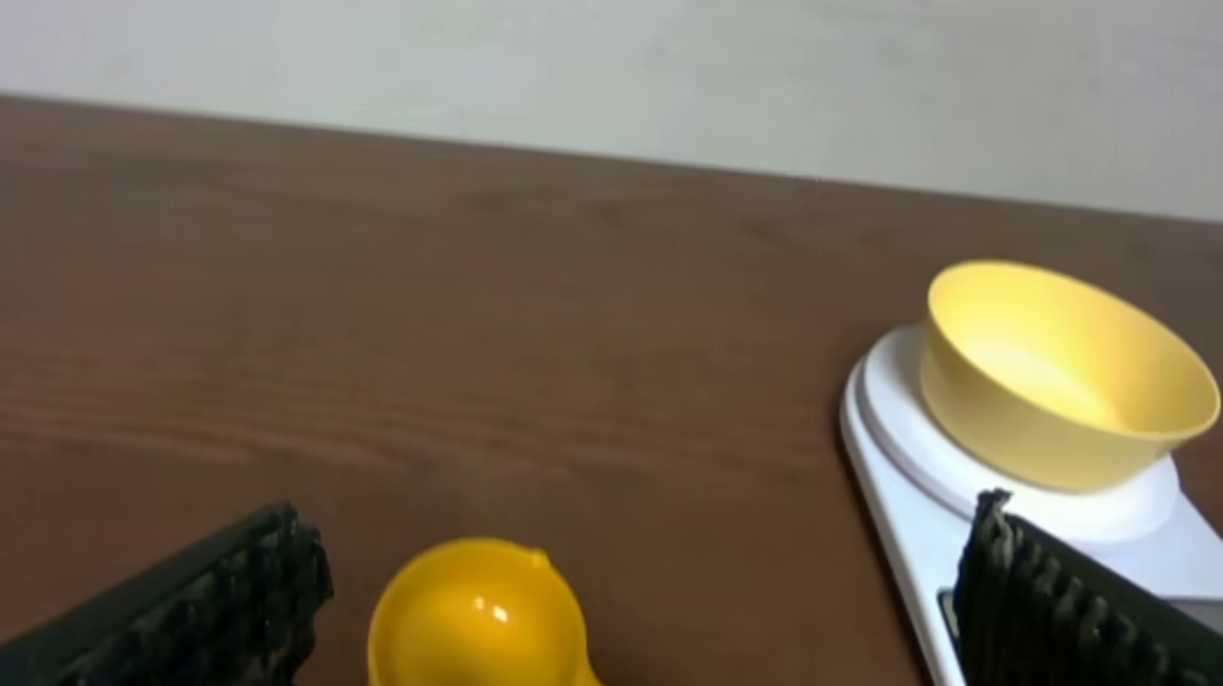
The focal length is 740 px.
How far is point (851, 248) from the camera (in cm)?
53.9
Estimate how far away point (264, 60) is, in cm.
54.9
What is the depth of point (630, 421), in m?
0.35
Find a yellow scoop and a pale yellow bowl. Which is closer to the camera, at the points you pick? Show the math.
Yellow scoop: pixel (478, 623), depth ≈ 24.0 cm
Pale yellow bowl: pixel (1067, 375), depth ≈ 35.1 cm
Comparison: 24.0 < 35.1
Closer to the camera: yellow scoop
